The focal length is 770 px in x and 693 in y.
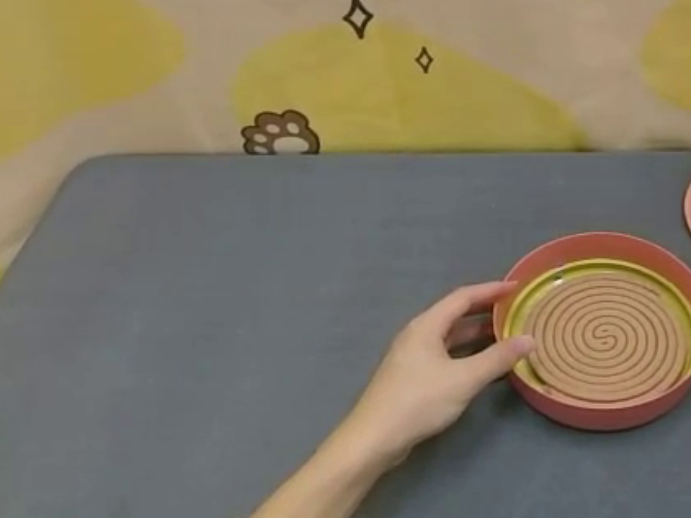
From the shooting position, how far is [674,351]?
557 millimetres

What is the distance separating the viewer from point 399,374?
0.516m

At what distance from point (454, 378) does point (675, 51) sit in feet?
1.222

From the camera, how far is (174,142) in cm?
81.3

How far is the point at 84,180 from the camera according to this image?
835mm

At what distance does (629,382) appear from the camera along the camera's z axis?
1.815ft

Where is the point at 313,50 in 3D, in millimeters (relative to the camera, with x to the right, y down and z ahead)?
(-30, -206, 704)

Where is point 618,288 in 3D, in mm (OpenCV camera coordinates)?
(212, 30, 592)

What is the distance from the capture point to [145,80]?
0.756m

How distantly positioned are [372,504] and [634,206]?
344 mm

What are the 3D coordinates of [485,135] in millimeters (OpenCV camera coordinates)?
(132, -131, 740)

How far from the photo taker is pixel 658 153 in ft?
2.394

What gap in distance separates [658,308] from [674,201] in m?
0.150

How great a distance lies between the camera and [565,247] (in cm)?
59.5

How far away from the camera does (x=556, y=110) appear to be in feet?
2.307
